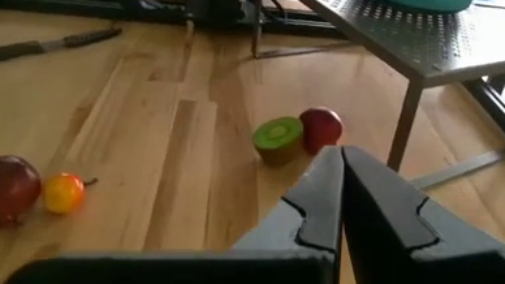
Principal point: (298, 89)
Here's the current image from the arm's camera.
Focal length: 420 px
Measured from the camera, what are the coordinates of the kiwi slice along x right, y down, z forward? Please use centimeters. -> -2.7, 4.6, 41.1
